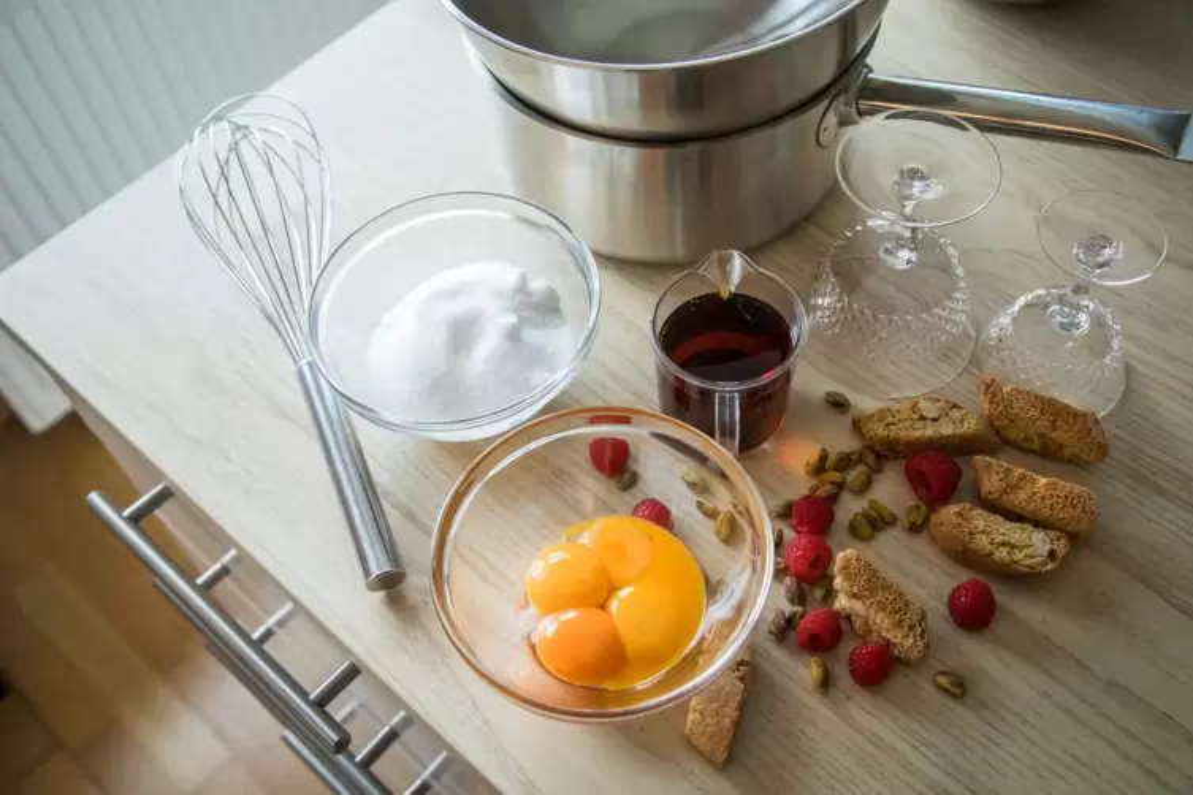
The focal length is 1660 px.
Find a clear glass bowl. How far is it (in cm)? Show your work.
Location: (564, 499)
Edges: (431, 575), (770, 524)
Size in the image = sqrt((770 - 431)**2 + (575 - 524)**2) = 343 px
Actual size ~ 14.6 cm
Distance from the camera = focal length * actual size / size in the image = 1660 * 14.6 / 343 = 70.7 cm
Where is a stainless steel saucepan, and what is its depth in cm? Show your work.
Location: (764, 160)
Edges: (517, 192), (1189, 116)
Size in the image = sqrt((1189 - 517)**2 + (192 - 116)**2) = 676 px
Actual size ~ 30.2 cm
Distance from the camera = focal length * actual size / size in the image = 1660 * 30.2 / 676 = 74.2 cm
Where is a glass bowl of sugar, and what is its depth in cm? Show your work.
Location: (455, 314)
Edges: (312, 349), (598, 282)
Size in the image = sqrt((598 - 312)**2 + (349 - 282)**2) = 294 px
Actual size ~ 13.3 cm
Distance from the camera = focal length * actual size / size in the image = 1660 * 13.3 / 294 = 75.1 cm
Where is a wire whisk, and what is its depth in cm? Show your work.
Location: (278, 270)
Edges: (230, 103), (387, 588)
Size in the image = sqrt((387 - 230)**2 + (588 - 103)**2) = 510 px
Actual size ~ 25.5 cm
Distance from the camera = focal length * actual size / size in the image = 1660 * 25.5 / 510 = 83.0 cm
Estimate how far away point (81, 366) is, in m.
0.793
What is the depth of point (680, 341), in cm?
73.4
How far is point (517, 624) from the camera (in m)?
0.691
